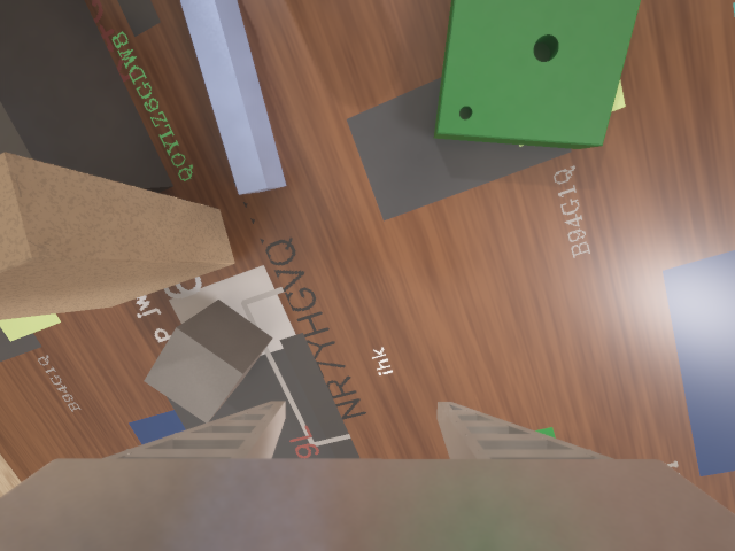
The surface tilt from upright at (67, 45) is 0°.
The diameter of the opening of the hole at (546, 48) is 0.9 centimeters.
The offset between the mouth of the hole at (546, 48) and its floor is 0.9 centimeters.
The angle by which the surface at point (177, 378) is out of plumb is 90°.
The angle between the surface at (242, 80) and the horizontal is 89°.
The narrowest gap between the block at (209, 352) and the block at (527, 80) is 13.5 centimeters.
